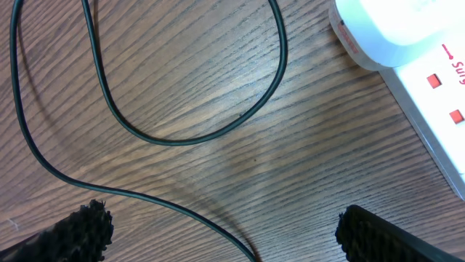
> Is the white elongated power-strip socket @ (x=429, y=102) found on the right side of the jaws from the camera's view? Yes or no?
yes
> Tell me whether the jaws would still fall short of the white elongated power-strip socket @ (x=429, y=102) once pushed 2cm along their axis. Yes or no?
yes
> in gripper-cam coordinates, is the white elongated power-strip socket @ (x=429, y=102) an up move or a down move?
up
